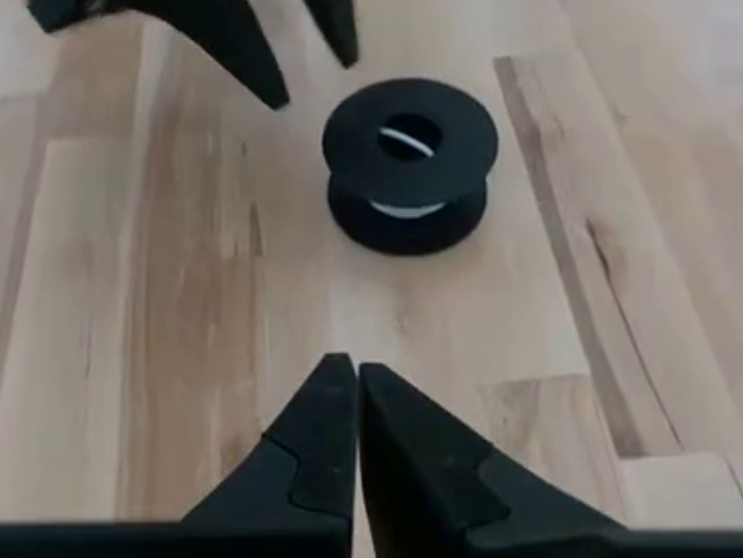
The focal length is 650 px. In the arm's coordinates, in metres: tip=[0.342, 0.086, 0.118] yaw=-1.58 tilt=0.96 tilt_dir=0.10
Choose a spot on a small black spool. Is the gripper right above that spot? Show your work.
Small black spool: pixel (410, 137)
Where the gripper would land: (387, 543)
Offset right in the picture ~ 0.021 m
Offset up in the picture ~ 0.144 m
Picture right, in the arm's axes = (cos(yaw), sin(yaw)) = (cos(-1.58), sin(-1.58)) = (-0.009, -1.000)
Picture up, in the arm's axes = (-sin(yaw), cos(yaw)) = (1.000, -0.009)
Move = offset right * picture right + offset up * picture up = 0.021 * (-0.009, -1.000) + 0.144 * (1.000, -0.009) = (0.144, -0.022) m
New position = tip + move = (0.342, 0.086) + (0.144, -0.022) = (0.486, 0.064) m
Length of the move = sqrt(0.144**2 + (-0.022)**2) = 0.146 m
Lined up (within 0.02 m)? 0.146 >= 0.02, so no
